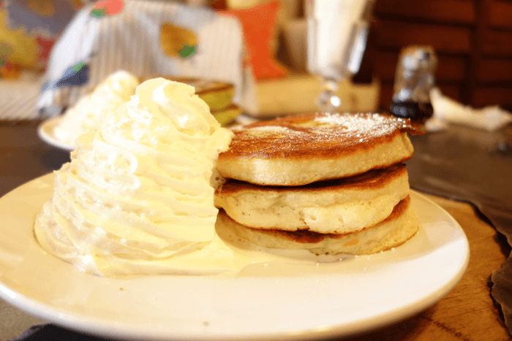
Question: Length of the top pancake at (315, 148)? No need to be exact.
Answer: 12 cm

Question: Would the whipped cream swirl at (137, 183) go between two walls 22 cm apart? Write 1 for yes and 0 for no.
Answer: 1

Question: Can u tell how long the pancake at (332, 242) is
No need to be exact.
Answer: 11 cm

